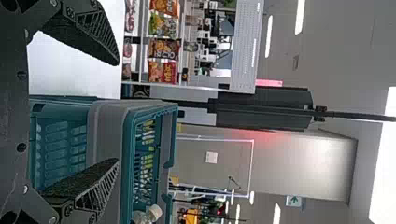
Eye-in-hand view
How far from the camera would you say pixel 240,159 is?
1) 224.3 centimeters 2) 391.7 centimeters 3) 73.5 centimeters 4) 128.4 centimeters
1
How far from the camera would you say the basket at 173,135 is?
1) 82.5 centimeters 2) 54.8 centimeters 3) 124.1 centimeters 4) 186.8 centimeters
2
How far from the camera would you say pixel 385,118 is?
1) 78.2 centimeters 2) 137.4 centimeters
2
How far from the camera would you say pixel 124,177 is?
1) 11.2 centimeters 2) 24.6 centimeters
2
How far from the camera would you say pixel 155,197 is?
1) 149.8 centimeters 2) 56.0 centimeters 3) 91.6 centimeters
2
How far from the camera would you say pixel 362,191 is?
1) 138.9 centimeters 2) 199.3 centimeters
2
